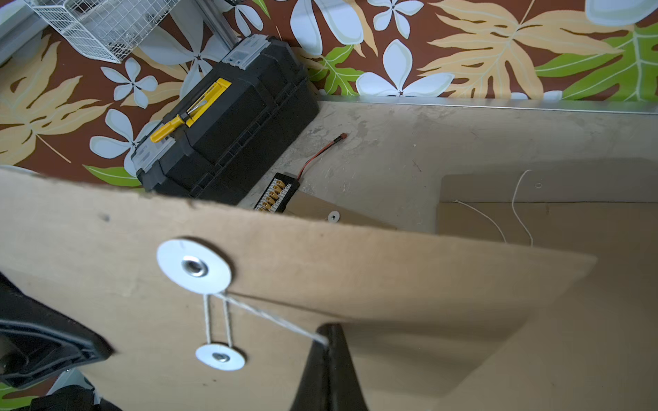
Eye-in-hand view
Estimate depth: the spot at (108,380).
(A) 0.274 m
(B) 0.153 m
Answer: (B) 0.153 m
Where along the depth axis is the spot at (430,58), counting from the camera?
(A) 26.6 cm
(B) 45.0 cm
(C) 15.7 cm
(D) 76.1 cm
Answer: (B) 45.0 cm
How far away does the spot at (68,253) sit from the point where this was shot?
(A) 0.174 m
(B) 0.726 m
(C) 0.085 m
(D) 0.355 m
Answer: (C) 0.085 m
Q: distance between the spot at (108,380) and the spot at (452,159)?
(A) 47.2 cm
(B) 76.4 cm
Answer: (A) 47.2 cm
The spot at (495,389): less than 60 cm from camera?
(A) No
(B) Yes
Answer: (B) Yes
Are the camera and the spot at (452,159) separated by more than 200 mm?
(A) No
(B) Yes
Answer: (B) Yes
